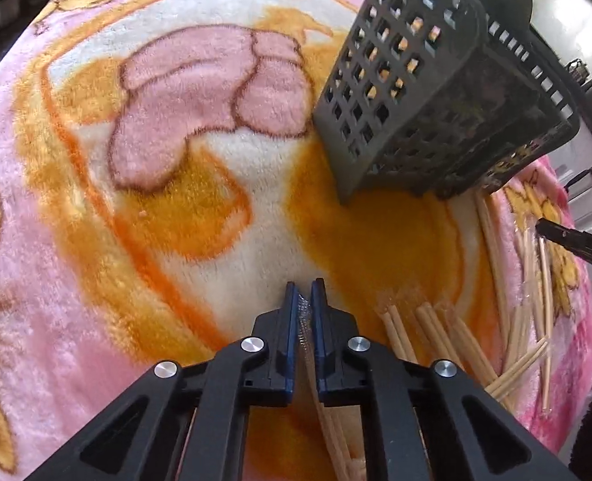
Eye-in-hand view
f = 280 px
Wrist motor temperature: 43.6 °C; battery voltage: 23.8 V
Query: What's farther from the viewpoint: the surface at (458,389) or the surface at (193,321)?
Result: surface at (193,321)
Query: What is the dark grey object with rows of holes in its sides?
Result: It is a plastic basket or holder with perforated sides.
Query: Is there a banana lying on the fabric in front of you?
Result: No, there is no banana on the fabric.
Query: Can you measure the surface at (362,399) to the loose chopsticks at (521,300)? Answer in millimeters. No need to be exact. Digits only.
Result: 204
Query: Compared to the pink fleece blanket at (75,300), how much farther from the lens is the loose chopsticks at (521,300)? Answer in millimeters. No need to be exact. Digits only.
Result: 85
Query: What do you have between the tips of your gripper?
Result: A thin wooden stick in a clear plastic wrapper, like a wrapped chopstick, is between my gripper tips.
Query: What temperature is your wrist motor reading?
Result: My wrist motor is reading 43.6 °C.
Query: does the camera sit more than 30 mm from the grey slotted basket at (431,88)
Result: Yes.
